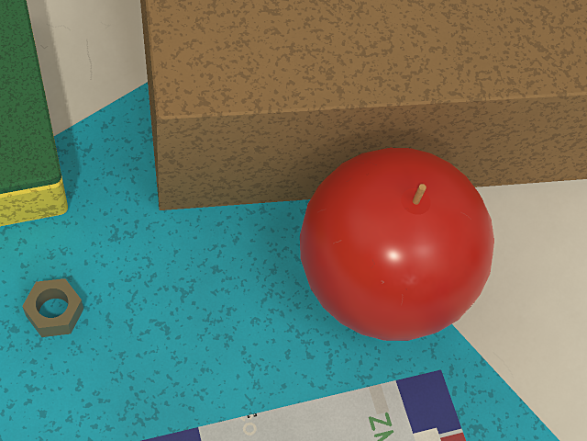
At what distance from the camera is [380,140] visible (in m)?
0.370

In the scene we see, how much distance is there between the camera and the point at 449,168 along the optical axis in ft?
1.146

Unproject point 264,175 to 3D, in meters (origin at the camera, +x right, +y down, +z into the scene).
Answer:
(-0.012, -0.018, 0.382)

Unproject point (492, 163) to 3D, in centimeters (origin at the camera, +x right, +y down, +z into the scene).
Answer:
(8.4, -2.4, 40.1)

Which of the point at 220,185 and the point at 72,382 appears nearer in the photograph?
the point at 72,382

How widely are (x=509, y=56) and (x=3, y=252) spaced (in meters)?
0.215

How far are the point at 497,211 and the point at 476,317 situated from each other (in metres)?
0.052

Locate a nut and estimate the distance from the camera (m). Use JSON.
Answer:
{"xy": [47, 294], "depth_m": 0.368}

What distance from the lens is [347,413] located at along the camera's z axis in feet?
1.197

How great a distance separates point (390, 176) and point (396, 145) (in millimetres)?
40

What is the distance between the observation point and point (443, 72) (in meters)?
0.358

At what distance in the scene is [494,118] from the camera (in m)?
0.368

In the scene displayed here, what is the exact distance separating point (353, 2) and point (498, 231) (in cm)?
11.9

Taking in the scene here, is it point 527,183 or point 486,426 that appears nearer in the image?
point 486,426

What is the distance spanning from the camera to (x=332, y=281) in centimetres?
33.9

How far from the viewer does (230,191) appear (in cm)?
39.0

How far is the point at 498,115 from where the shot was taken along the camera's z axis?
36.6 cm

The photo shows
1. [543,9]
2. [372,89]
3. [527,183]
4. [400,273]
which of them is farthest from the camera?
[527,183]
